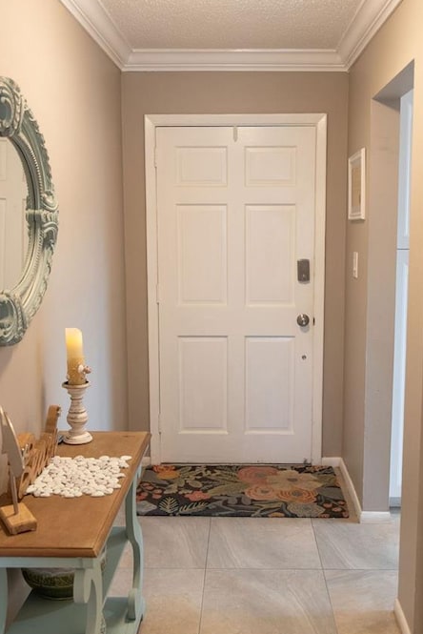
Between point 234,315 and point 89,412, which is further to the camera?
point 234,315

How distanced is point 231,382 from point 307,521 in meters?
0.95

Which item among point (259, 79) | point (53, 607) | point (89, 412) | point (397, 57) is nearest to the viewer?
point (53, 607)

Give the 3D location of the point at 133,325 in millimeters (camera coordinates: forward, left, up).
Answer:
(3619, 457, -49)

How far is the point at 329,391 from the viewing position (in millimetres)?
3626

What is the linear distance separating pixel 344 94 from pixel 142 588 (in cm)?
270

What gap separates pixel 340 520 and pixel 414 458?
1.14 meters

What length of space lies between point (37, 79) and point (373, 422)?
2101mm

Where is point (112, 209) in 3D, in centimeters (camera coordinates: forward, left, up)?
(325, 53, 58)

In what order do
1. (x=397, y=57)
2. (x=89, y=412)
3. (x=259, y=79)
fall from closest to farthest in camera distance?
(x=397, y=57) → (x=89, y=412) → (x=259, y=79)

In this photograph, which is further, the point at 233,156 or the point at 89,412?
the point at 233,156

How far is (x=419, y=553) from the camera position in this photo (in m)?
2.07

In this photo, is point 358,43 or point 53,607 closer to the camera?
point 53,607

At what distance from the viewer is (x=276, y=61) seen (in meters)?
3.26

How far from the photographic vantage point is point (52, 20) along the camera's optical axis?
7.26ft

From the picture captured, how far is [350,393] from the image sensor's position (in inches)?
133

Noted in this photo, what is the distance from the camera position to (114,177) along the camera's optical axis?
3.31 meters

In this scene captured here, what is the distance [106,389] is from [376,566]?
1.52 metres

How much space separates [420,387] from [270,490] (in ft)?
5.33

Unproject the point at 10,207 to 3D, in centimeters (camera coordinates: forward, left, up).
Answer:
(184, 60, 33)

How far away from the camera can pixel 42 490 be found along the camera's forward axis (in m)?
1.80

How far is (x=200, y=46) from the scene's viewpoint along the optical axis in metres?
3.14

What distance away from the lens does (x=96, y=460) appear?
203cm
